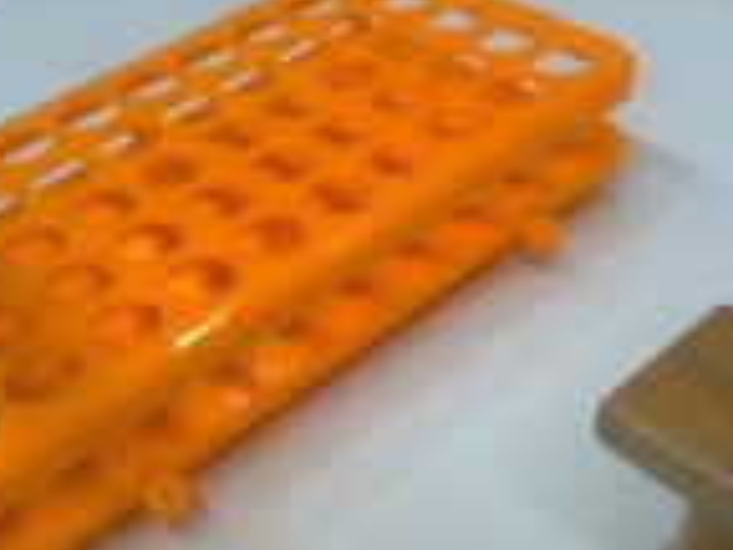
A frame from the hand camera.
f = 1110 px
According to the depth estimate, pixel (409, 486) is 28cm from the camera.
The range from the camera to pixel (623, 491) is 27cm.
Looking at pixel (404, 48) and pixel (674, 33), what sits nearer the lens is pixel (404, 48).
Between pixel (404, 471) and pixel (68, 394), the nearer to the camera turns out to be pixel (68, 394).
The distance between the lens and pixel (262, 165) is 31cm.
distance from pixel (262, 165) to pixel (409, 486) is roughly 10cm
